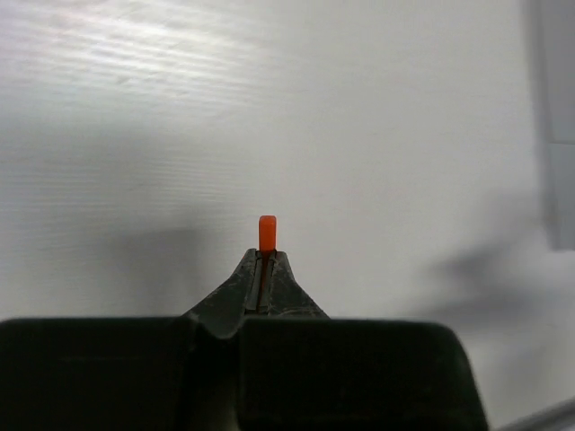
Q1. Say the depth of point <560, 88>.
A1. Looking through the camera, point <560, 88> is about 27.6 cm away.

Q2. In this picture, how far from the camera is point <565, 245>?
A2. Point <565, 245> lies at roughly 36.0 cm from the camera.

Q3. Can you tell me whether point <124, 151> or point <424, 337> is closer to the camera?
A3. Weighing point <124, 151> against point <424, 337> for camera distance, the nearer is point <424, 337>.

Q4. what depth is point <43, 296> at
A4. Along the camera's viewing axis, point <43, 296> is 18.8 cm out.

